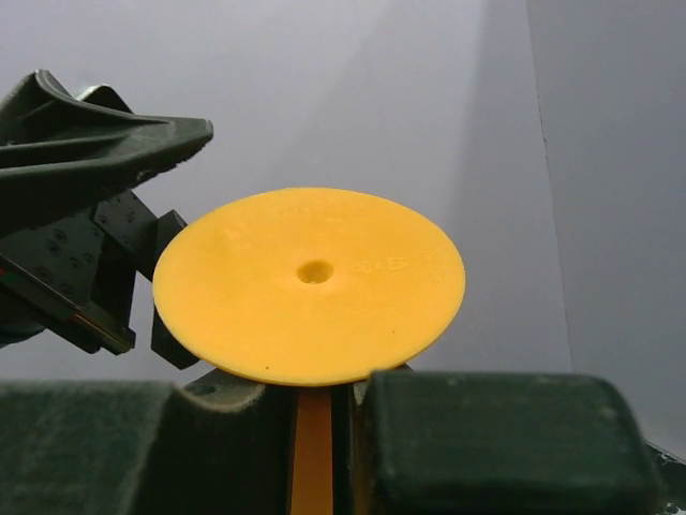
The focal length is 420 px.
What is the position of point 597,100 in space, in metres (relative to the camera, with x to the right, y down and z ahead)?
(0.379, -0.240, 0.622)

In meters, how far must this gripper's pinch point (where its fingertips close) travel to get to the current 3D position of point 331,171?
0.480

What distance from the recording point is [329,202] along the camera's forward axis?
0.125 metres

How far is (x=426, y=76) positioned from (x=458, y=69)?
5.8 centimetres

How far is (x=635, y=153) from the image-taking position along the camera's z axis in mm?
599

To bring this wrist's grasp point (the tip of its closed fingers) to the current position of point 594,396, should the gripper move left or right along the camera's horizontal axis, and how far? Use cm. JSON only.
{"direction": "right", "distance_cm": 2.8}

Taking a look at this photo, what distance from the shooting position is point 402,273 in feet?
0.339

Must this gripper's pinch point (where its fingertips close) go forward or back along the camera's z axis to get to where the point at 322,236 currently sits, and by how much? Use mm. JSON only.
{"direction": "back", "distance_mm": 37}

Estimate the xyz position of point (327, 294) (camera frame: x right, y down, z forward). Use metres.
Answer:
(-0.004, 0.008, 0.098)

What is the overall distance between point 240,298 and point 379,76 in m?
0.588

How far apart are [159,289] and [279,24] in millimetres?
556

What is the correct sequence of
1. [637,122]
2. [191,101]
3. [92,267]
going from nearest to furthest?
[92,267] < [191,101] < [637,122]

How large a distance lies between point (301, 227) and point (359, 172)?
0.522 meters

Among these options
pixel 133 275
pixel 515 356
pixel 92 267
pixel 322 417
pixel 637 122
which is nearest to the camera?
pixel 322 417

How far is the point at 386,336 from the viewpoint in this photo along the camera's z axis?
89 mm

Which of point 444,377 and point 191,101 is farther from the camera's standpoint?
point 191,101

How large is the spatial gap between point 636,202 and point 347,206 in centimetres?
66.2

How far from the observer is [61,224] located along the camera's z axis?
16.8 centimetres

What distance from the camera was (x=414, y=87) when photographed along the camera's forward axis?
2.063ft

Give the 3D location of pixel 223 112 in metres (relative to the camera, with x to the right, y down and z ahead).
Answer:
(-0.156, -0.194, 0.546)

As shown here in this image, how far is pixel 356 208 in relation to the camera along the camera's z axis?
0.123 metres

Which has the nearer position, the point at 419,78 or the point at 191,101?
the point at 191,101

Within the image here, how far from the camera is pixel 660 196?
23.12 inches

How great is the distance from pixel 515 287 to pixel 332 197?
2.300ft

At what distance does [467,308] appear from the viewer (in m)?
0.724

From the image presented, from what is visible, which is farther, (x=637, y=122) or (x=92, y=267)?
(x=637, y=122)

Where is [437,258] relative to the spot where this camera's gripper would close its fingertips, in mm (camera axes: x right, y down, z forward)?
(32, -18, -42)
